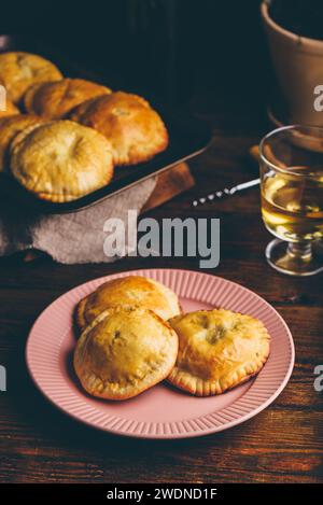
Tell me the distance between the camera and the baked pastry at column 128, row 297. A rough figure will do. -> 4 feet
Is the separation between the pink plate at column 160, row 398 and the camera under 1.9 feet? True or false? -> false
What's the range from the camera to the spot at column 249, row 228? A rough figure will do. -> 4 feet
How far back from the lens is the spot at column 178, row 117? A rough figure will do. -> 5 feet
